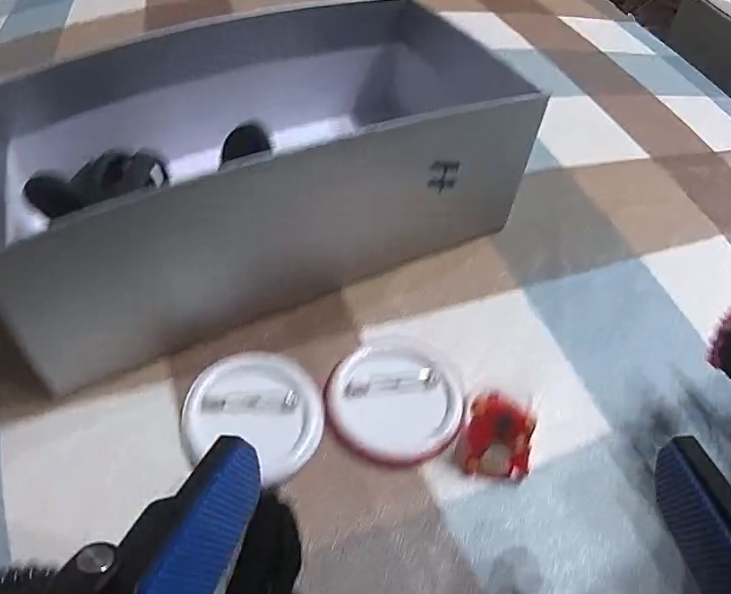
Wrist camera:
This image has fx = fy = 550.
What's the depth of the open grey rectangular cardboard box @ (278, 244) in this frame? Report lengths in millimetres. 160mm
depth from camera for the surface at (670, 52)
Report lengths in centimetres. 38.7cm
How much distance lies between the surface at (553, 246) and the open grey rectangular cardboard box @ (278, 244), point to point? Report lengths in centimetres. 11.6cm
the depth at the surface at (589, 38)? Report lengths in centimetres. 37.1cm
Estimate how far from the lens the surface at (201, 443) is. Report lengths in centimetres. 15.0cm
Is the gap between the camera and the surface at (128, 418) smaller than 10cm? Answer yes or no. no
